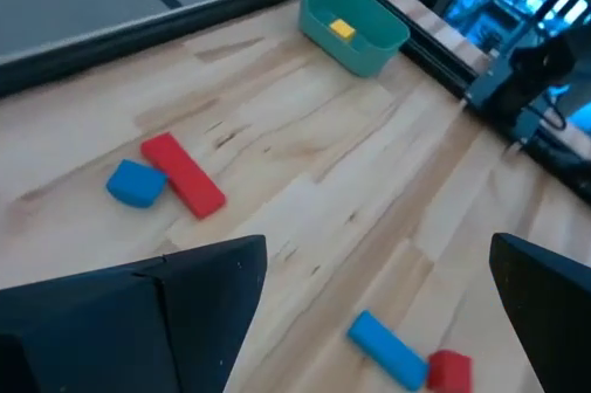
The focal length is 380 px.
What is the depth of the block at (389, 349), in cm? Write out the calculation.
Real size ≈ 2.7 cm
Edges: (378, 363), (399, 339)
Apparent size = sqrt((399 - 378)^2 + (363 - 339)^2) = 32 px
Distance from the camera = focal length * real size / apparent size = 380 * 2.7 / 32 = 32.1 cm
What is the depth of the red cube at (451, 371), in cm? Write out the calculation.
Real size ≈ 3.6 cm
Edges: (428, 371), (471, 371)
Apparent size = 471 - 428 = 43 px
Distance from the camera = focal length * real size / apparent size = 380 * 3.6 / 43 = 31.8 cm
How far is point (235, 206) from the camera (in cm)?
36.6
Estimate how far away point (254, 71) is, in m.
0.476
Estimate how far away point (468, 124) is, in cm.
59.0
